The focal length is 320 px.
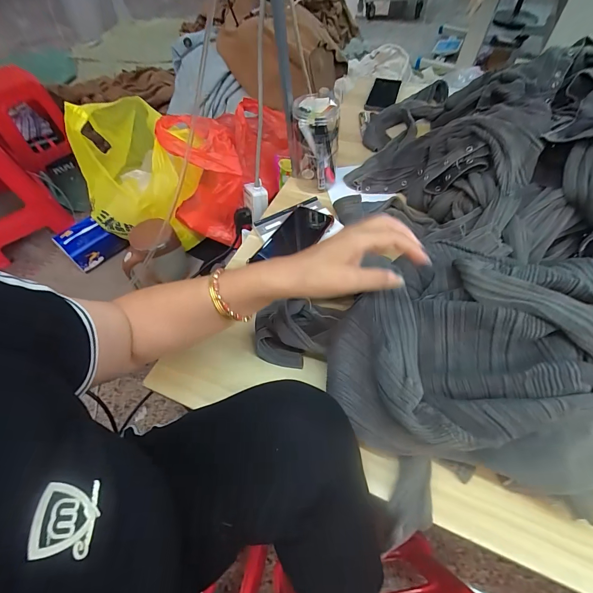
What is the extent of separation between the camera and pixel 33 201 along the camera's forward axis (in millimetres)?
1405

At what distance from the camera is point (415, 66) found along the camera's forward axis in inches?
85.20

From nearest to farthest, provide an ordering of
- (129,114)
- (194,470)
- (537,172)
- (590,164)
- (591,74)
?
(194,470) → (590,164) → (537,172) → (591,74) → (129,114)

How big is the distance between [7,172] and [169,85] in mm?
835

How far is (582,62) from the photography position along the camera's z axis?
61.4cm

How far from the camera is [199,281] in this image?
0.349 m

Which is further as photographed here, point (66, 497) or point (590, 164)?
point (590, 164)

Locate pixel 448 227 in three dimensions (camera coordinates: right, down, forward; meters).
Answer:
(0.235, -0.107, 0.500)

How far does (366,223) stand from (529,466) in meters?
0.284

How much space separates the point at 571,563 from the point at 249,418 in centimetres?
35.6

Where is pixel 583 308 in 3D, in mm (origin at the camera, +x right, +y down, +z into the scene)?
(300, 13, 339)

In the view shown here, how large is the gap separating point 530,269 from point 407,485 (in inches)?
11.09

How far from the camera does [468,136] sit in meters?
0.501

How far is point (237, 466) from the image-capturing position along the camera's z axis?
0.387m

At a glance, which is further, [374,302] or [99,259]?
[99,259]

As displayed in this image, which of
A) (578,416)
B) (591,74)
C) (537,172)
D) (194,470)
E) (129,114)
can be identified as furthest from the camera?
(129,114)

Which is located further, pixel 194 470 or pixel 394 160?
pixel 394 160

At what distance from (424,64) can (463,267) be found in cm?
252.4

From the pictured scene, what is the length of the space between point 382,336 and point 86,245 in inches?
27.40

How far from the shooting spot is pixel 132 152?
823 millimetres

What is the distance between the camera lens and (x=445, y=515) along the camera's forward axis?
1.133 ft

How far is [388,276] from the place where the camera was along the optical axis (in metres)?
0.320

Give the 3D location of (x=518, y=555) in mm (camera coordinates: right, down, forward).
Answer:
(222, 259, 324)
